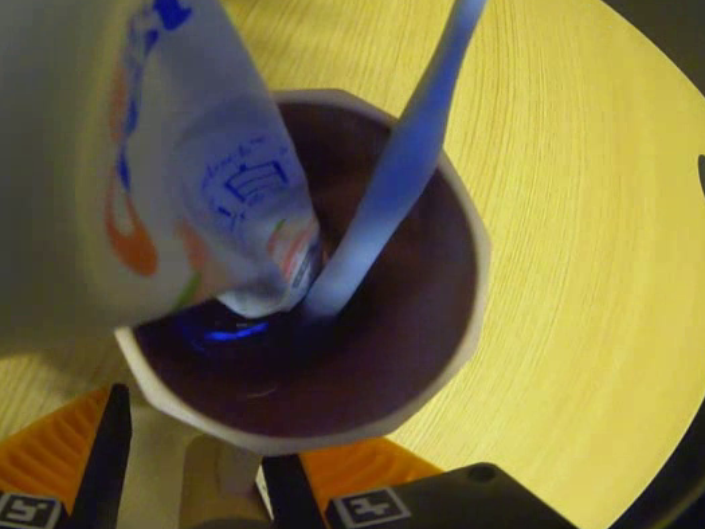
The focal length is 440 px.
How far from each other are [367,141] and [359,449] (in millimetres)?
91

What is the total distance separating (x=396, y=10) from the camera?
210 mm

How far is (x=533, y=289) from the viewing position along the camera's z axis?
0.692 feet

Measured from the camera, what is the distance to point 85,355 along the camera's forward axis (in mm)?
143

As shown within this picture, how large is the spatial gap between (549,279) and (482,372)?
6.5 cm

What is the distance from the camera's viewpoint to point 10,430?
12.8 centimetres

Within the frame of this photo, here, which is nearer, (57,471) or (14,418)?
(57,471)

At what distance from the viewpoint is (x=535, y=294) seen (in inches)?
8.30

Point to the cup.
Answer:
[317,334]

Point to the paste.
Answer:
(22, 147)

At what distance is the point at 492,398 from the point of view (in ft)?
0.648

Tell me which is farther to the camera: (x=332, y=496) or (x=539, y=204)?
(x=539, y=204)

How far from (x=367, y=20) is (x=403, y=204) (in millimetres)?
177

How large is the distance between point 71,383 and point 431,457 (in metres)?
0.163

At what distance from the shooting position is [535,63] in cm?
23.8

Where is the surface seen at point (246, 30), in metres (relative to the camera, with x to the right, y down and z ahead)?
(-0.045, -0.133, 0.183)

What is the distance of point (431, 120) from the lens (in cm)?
7.1

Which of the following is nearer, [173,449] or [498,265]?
[173,449]

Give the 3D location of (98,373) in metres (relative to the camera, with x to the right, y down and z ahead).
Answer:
(-0.094, 0.053, 0.145)
